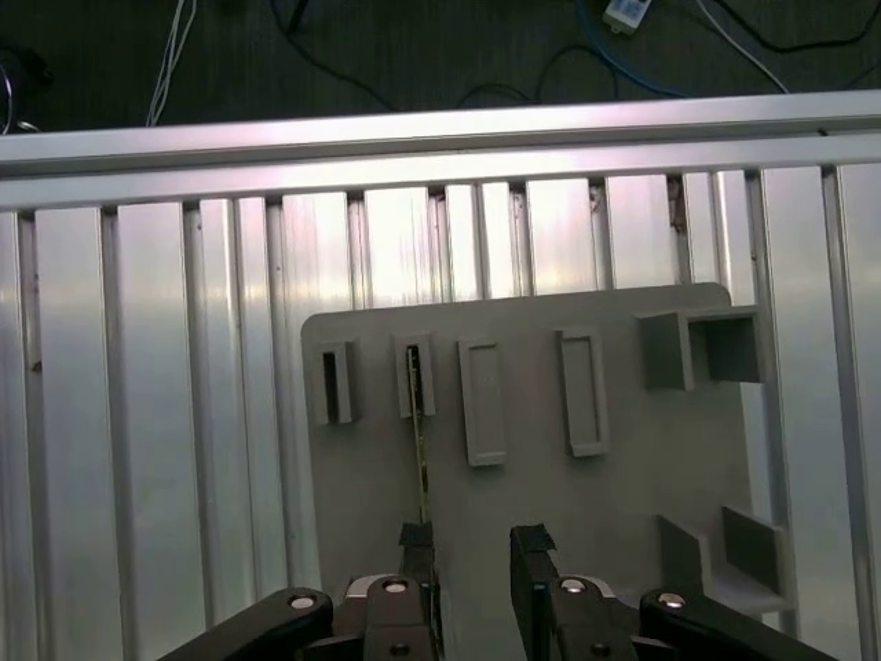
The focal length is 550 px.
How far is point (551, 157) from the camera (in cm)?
26.9
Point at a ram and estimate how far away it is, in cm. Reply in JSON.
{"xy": [417, 442], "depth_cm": 25.0}
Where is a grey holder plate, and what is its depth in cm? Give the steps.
Pixel: (621, 482)
Endpoints: (316, 495), (745, 460)
Apparent size = √((745 - 316)² + (495 - 460)²) = 430 px
True size ≈ 20.5 cm
Distance from the camera = focal length × true size / apparent size = 550 × 20.5 / 430 = 26.2 cm
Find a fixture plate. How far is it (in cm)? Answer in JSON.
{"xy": [551, 503], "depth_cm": 25.5}
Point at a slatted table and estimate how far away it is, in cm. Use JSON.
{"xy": [139, 412], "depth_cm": 26.1}
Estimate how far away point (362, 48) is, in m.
1.111
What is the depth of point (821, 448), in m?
0.268
